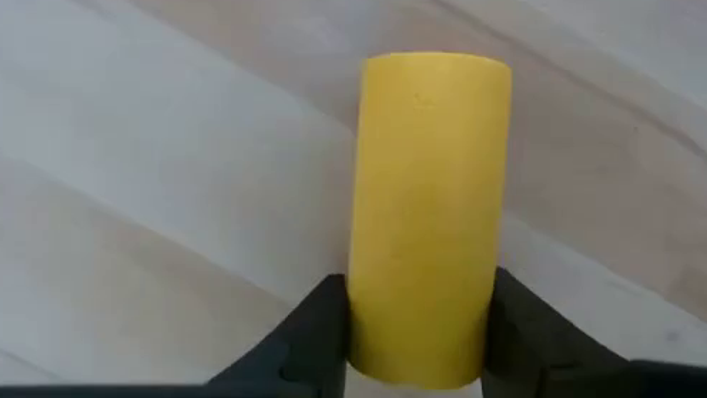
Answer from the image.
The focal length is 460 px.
How far off is the yellow block @ 431,213 from whoever took this picture, in mm?
79 mm
How far is the point at 91,367 located from the point at 291,307, in mm?
51 mm
From the viewpoint of this shot, is the point at 166,268 under 200 mm away?
yes
Guess how far the point at 453,243 is from the lens. Measure in mm.
80 mm
How far away from the viewer does the point at 91,367 sit, in mm?
110 mm
